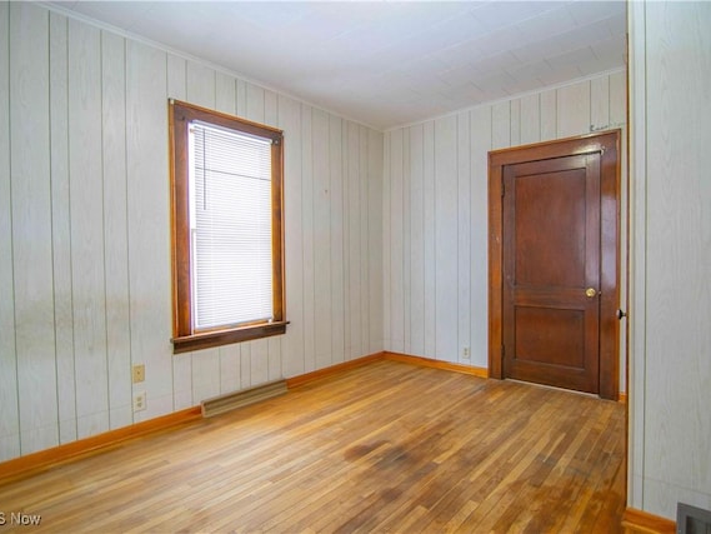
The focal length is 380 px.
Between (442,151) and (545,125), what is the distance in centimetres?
108

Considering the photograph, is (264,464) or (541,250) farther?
(541,250)

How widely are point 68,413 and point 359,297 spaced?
2794mm

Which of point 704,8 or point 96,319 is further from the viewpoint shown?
point 96,319

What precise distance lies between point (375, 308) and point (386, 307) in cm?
18

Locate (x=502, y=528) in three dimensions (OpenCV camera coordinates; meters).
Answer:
(0.67, 1.18, 1.71)

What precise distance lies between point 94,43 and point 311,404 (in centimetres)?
302

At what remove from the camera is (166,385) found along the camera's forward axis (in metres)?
2.90

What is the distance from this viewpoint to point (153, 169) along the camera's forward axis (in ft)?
9.33

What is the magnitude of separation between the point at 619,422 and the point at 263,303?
3.04m

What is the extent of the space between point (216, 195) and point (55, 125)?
42.4 inches

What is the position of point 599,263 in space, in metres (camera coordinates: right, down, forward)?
(2.14, -0.03, 3.28)

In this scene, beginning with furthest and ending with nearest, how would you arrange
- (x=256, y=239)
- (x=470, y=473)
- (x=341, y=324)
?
(x=341, y=324)
(x=256, y=239)
(x=470, y=473)

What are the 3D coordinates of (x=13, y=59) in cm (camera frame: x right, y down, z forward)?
(-195, -119, 228)

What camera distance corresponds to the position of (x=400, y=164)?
15.3 ft

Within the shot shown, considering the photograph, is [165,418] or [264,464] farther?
[165,418]

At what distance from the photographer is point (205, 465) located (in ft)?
7.65

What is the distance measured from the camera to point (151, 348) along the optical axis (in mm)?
2833

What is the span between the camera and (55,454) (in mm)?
2414

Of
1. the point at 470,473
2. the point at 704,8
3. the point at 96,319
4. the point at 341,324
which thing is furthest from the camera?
the point at 341,324

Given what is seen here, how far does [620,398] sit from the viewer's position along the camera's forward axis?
3.18 meters

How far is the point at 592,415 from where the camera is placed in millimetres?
2925

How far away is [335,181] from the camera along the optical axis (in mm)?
4200
